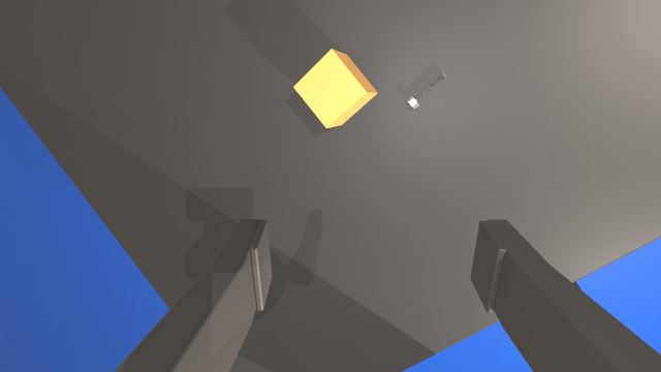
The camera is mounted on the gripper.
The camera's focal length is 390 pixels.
How far is the block in front of your fingers, counting only the gripper's forward direction?
Options: 225 mm | 410 mm
225 mm
What is the depth gap between the gripper fingertips and the bolt, along the approach direction only?
Options: 349 mm | 169 mm | 243 mm | 502 mm
243 mm
Which vertical way does the arm shift, in its camera's picture, to aim straight at the block?
Options: up | down
up
How big is the sideways gap from the hand to the bolt, and which way?
Options: right by 58 mm | left by 58 mm
right by 58 mm
how far ahead of the gripper tips is the point at [295, 281] along its axis
Options: 245 mm | 140 mm | 427 mm
245 mm
Would you say the point at [186, 44] is less than 900 mm from the gripper's fingertips?
Options: No | Yes
Yes
